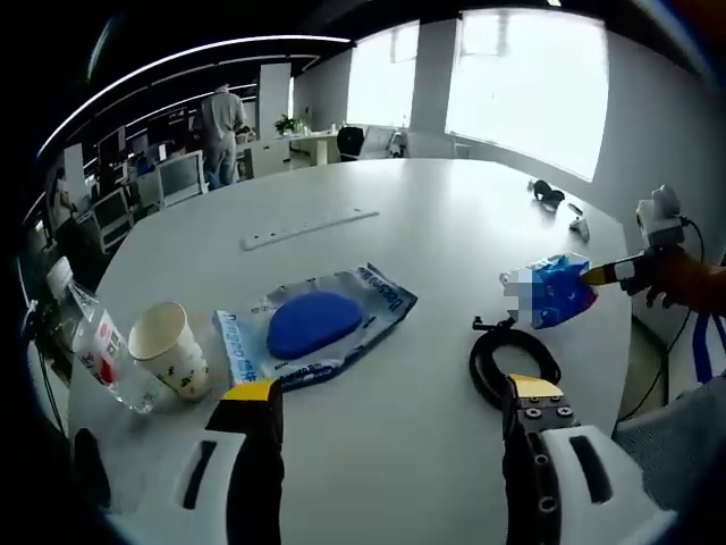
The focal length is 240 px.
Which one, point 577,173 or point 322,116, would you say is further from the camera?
point 322,116

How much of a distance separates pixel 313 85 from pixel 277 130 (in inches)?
102.88

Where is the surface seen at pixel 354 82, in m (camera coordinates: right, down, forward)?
(-0.532, -3.495, 3.170)

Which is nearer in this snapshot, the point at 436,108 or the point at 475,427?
the point at 475,427

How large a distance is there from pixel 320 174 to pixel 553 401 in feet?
2.971

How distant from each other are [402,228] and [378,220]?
57 mm

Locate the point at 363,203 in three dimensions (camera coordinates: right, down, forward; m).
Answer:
(-0.051, -0.184, 0.562)

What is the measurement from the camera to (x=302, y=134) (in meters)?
2.821

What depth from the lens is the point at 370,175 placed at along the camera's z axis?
31.81 inches

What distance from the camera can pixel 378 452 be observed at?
0.157m

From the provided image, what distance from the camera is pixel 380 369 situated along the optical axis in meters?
0.222

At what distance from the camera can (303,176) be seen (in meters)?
0.777

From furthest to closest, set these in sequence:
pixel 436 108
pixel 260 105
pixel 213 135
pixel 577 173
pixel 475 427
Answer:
pixel 260 105, pixel 436 108, pixel 213 135, pixel 577 173, pixel 475 427

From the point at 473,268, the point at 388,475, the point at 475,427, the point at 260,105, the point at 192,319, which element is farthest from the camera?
the point at 260,105

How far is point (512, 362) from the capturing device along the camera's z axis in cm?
23.1

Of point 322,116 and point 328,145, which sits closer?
point 328,145

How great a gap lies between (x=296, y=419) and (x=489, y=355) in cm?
19.8

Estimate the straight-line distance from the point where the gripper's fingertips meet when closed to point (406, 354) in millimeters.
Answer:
119

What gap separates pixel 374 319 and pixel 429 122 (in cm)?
306.8

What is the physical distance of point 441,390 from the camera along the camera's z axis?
207mm

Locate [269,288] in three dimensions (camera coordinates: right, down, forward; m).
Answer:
(-0.158, 0.013, 0.303)

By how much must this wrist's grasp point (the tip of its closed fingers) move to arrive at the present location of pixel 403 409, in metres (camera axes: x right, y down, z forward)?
(0.019, 0.064, 0.066)

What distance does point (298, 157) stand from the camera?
4.325 meters

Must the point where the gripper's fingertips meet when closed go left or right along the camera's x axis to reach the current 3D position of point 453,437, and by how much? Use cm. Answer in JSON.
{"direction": "right", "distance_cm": 6.1}

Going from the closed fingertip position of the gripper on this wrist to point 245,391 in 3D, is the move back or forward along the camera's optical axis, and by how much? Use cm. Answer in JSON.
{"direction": "back", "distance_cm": 3.8}

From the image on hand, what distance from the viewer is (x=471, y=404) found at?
0.193m

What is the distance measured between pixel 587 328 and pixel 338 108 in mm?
4981
